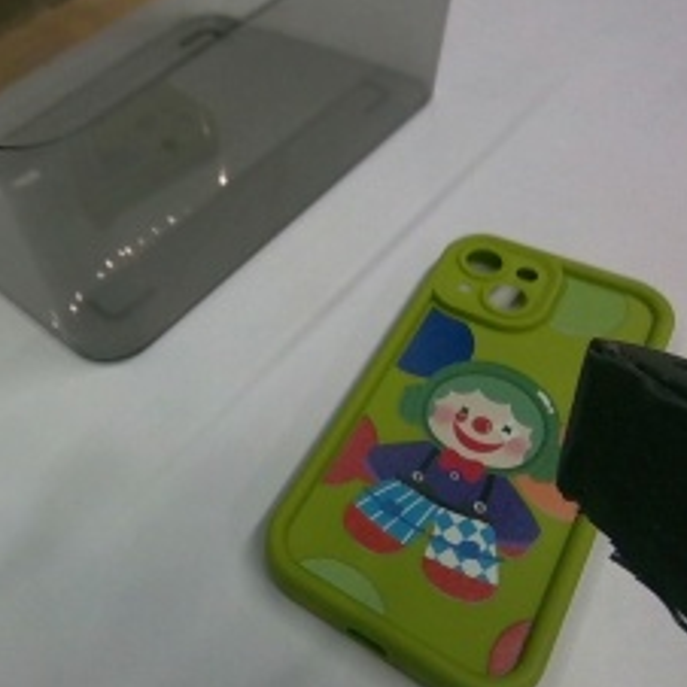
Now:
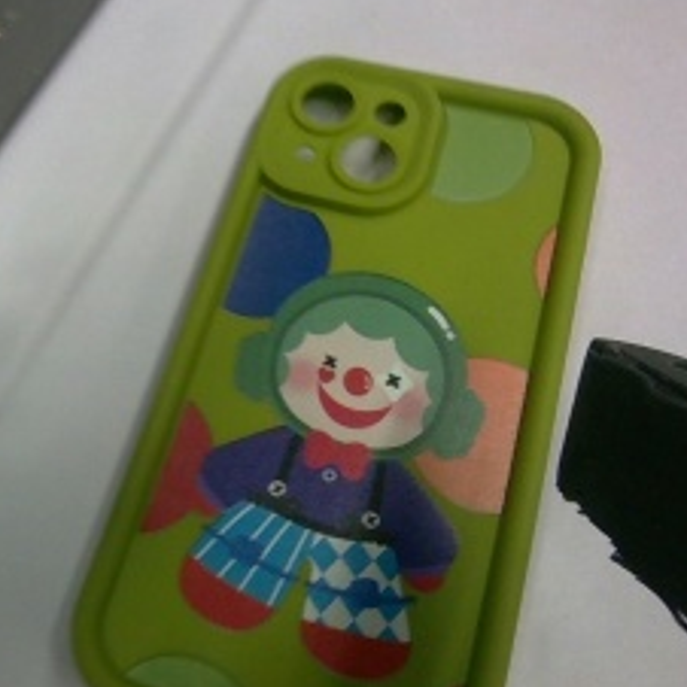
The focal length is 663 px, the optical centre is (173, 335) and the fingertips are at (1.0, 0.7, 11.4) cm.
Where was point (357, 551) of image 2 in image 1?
[467, 524]
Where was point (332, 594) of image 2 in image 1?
[447, 545]
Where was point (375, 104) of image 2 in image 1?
[517, 268]
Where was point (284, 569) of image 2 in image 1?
[415, 524]
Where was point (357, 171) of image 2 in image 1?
[499, 304]
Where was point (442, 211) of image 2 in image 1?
[555, 337]
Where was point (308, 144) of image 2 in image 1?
[467, 283]
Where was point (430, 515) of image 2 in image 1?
[522, 512]
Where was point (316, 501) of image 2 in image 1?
[443, 488]
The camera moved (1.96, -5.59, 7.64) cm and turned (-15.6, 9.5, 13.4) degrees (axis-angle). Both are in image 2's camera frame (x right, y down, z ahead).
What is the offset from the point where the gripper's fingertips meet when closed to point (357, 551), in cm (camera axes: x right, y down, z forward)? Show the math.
Match in image 1: (467, 524)
Lens distortion: small
With the camera's turn undone = (467, 524) rotated by (15.6, -9.5, -13.4) degrees = (350, 280)
Disparity in y = 280 - 551 = -271 px
Pixels from centre = 280 - 335 = -55 px
Depth = (focal length * move down - pixels from centre * move ahead) / disparity = (663 * (-5.59) - (-55) * 7.64) / (-271) = (-3706.17 - (-420.2)) / (-271) = -3285.97 / (-271) = 12.1 cm
Right of the camera = (x - centre x) * depth / focal length = (357 - 173) * 12.1 / 663 = 3.4 cm
Down from the camera = (y - centre y) * depth / focal length = (551 - 335) * 12.1 / 663 = 3.9 cm
From the fingertips = (right, down, depth) - fingertips = (3.4, 3.9, 12.1) - (1.0, 0.7, 11.4) = (2.4, 3.2, 0.7) cm
Would the fingertips close on that exact spot? no
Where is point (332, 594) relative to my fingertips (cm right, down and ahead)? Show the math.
Match in image 1: (447, 545)
Lens distortion: small
With the camera's turn undone = (447, 545) rotated by (15.6, -9.5, -13.4) degrees = (336, 303)
Disparity in y = 303 - 594 = -291 px
Pixels from centre = 303 - 335 = -32 px
Depth = (focal length * move down - pixels from centre * move ahead) / disparity = (663 * (-5.59) - (-32) * 7.64) / (-291) = (-3706.17 - (-244.48)) / (-291) = -3461.69 / (-291) = 11.9 cm
Right of the camera = (x - centre x) * depth / focal length = (332 - 173) * 11.9 / 663 = 2.9 cm
Down from the camera = (y - centre y) * depth / focal length = (594 - 335) * 11.9 / 663 = 4.6 cm
From the fingertips = (right, down, depth) - fingertips = (2.9, 4.6, 11.9) - (1.0, 0.7, 11.4) = (1.9, 3.9, 0.5) cm
Would the fingertips close on that exact spot? no
